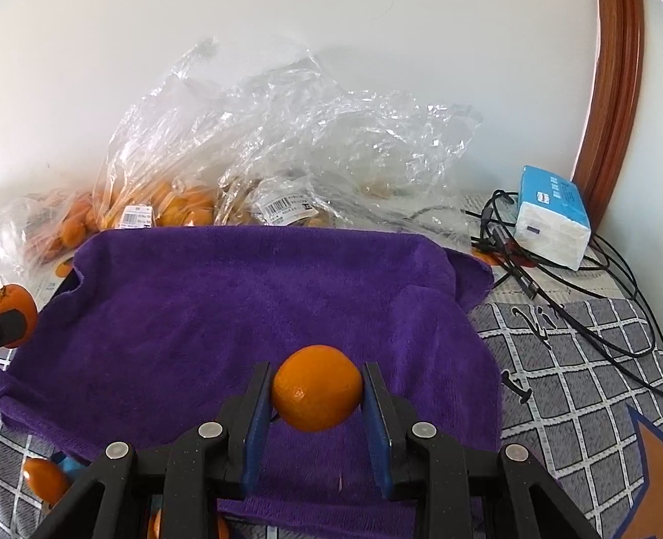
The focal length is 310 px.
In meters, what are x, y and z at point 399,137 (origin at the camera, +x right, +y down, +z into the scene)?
(0.066, -0.126, 0.278)

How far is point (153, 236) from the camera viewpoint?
10.34 inches

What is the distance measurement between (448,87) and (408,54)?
64mm

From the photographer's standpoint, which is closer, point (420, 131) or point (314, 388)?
point (314, 388)

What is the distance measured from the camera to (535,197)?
0.925 feet

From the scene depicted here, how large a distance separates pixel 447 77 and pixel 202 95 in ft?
0.933

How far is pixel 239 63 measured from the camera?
0.982 feet

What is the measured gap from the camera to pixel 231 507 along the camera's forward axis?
0.350 ft

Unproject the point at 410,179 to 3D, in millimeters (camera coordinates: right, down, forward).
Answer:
(86, -98, 325)

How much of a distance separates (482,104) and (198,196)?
37.0 centimetres

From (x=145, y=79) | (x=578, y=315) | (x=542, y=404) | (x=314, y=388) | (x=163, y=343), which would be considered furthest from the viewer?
(x=145, y=79)

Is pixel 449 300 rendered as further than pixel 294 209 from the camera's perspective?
No

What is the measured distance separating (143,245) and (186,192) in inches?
3.39

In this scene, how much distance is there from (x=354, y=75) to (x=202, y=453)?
377 millimetres

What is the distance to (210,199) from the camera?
1.078 ft

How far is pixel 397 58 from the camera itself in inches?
12.04

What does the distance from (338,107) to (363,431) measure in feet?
0.922

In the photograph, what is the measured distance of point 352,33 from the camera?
0.286 metres

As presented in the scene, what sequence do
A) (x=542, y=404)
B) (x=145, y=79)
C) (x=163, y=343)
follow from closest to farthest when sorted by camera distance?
(x=542, y=404) → (x=163, y=343) → (x=145, y=79)

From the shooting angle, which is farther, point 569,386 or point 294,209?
point 294,209

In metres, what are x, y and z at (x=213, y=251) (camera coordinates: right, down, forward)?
(-0.104, -0.017, 0.265)

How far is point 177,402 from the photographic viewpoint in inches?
6.87

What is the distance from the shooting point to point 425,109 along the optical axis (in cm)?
25.0
